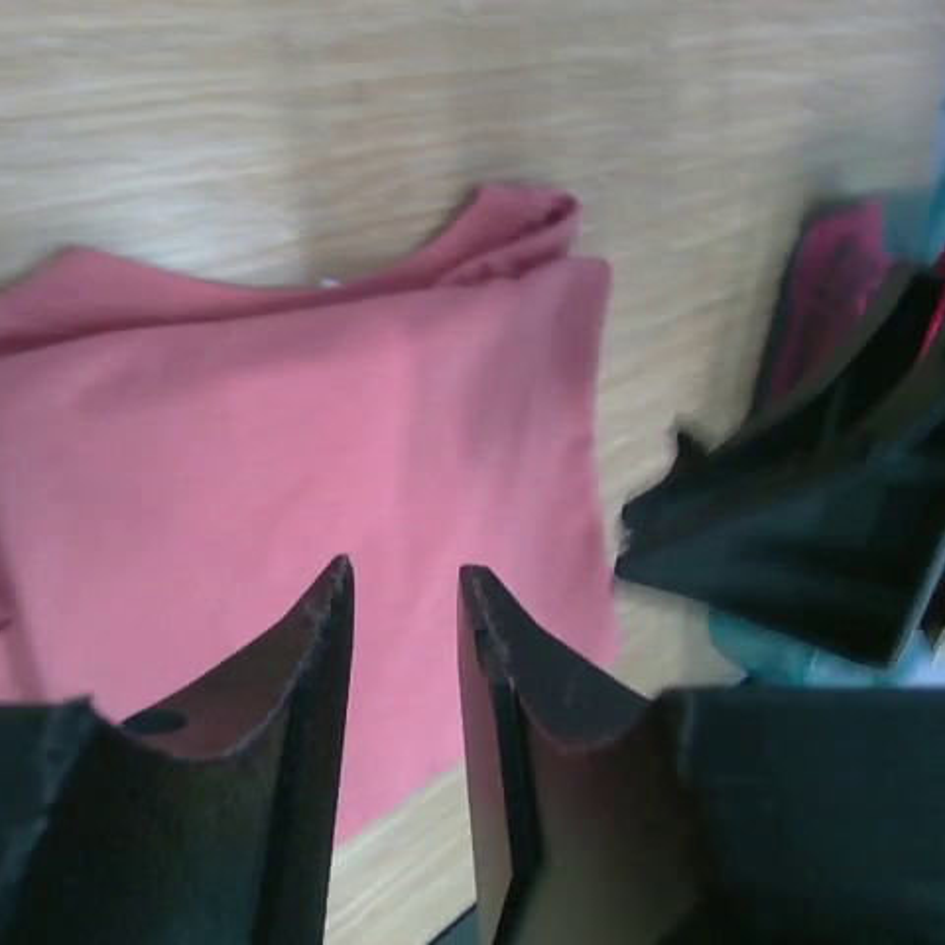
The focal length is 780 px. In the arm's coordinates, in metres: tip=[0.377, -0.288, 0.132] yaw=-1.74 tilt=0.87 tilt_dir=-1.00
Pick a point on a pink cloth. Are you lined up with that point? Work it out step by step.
Pink cloth: at (117, 467)
Where the gripper would land if lowered vertically: (155, 439)
Gap right in the picture ≈ -0.012 m
Gap up in the picture ≈ -0.006 m
Picture right, in the arm's axes = (cos(yaw), sin(yaw)) = (cos(-1.74), sin(-1.74)) = (-0.168, -0.986)
Picture up, in the arm's axes = (-sin(yaw), cos(yaw)) = (0.986, -0.168)
Move = gap right × picture right + gap up × picture up = -0.012 × (-0.168, -0.986) + (-0.006) × (0.986, -0.168) = (-0.004, 0.013) m
Goal = tip + move = (0.377, -0.288) + (-0.004, 0.013) = (0.373, -0.275) m
Length of the move = √((-0.004)² + 0.013²) = 0.014 m
Lined up (within 0.02 m)? 0.014 < 0.02, so yes
